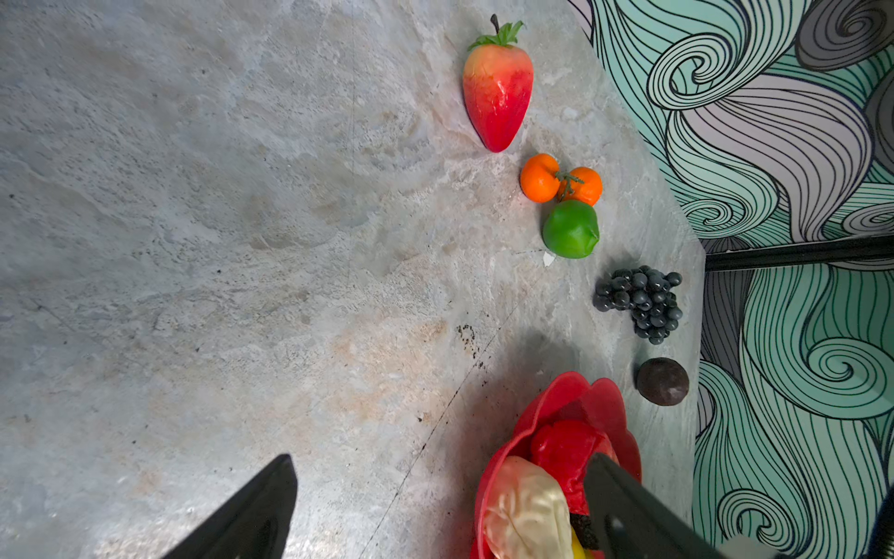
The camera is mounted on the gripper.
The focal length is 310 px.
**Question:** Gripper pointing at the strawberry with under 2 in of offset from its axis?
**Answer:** no

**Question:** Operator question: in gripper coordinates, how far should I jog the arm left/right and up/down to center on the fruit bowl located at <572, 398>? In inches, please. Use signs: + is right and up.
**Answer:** 5.0, -5.2

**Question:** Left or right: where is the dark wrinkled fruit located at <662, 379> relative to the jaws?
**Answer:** right

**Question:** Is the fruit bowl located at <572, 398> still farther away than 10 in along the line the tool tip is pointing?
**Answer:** no

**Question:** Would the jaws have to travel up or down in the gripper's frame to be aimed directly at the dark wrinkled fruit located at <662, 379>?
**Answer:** down

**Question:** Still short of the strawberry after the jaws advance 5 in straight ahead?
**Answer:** yes

